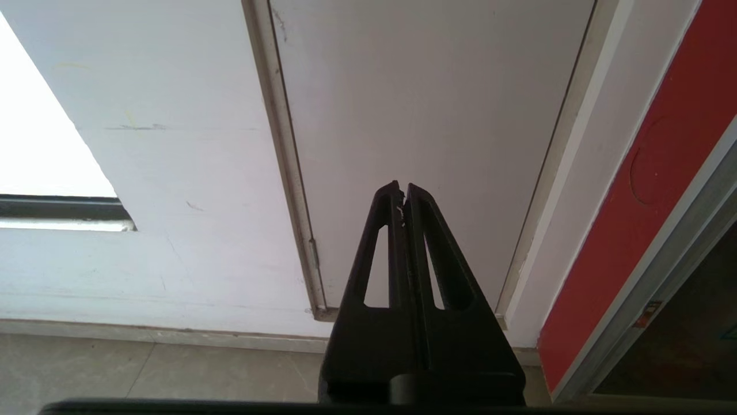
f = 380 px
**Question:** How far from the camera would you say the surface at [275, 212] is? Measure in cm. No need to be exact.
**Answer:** Roughly 86 cm.

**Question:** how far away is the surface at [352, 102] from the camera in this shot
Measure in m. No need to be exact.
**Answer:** About 0.70 m from the camera.

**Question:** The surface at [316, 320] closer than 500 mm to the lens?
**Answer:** No

